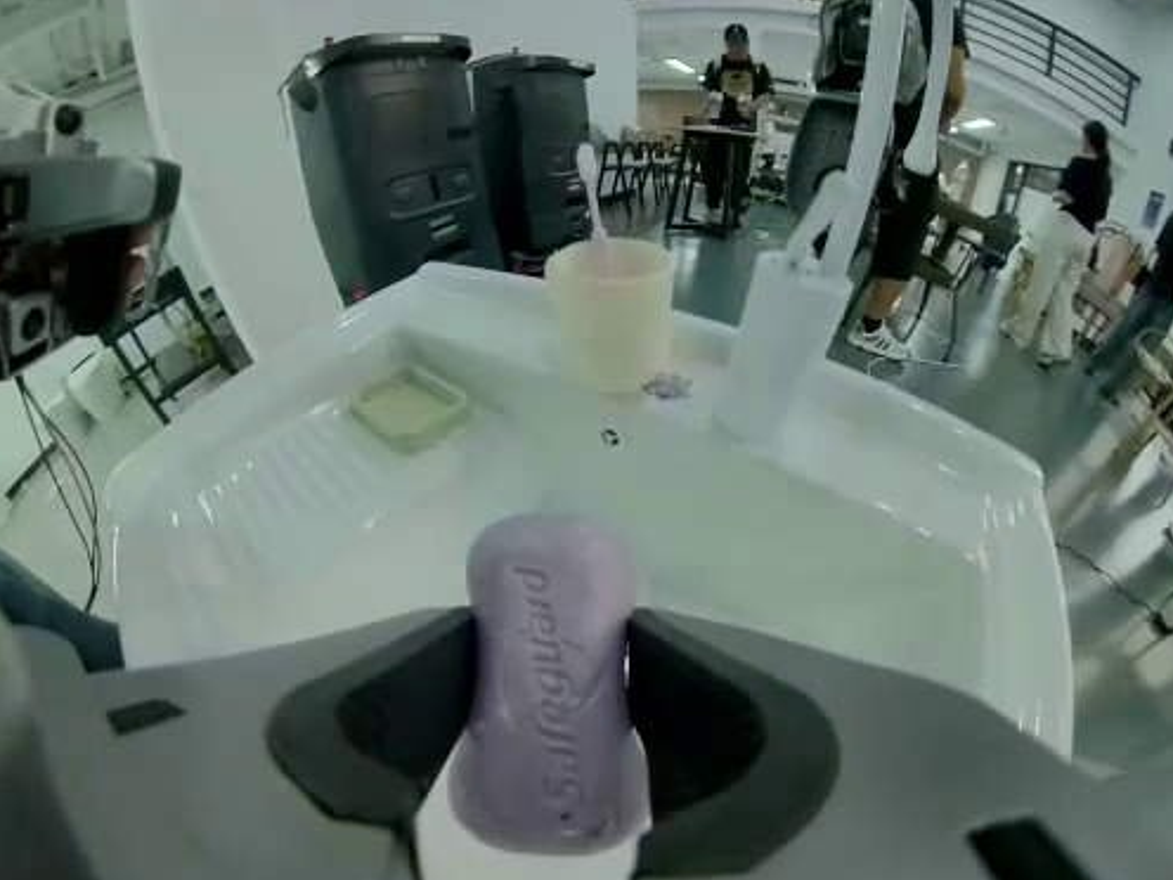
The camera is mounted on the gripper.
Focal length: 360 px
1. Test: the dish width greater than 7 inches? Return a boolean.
false
